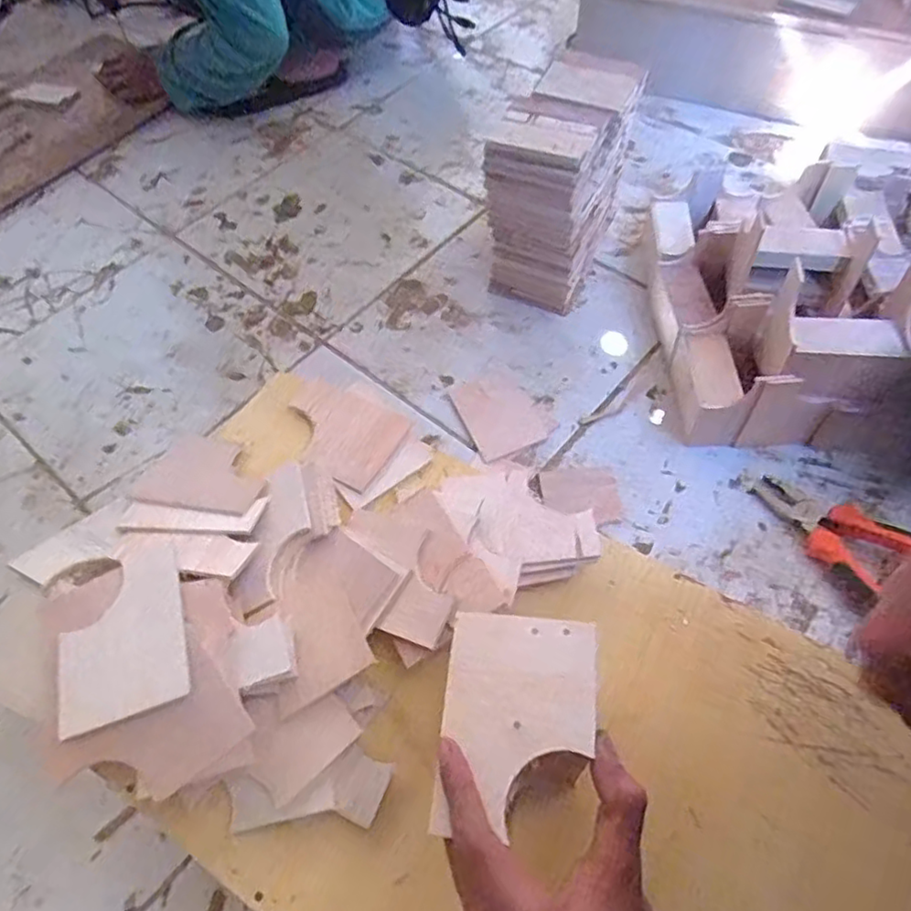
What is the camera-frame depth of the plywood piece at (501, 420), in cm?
68.5
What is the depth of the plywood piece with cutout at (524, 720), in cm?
30.8
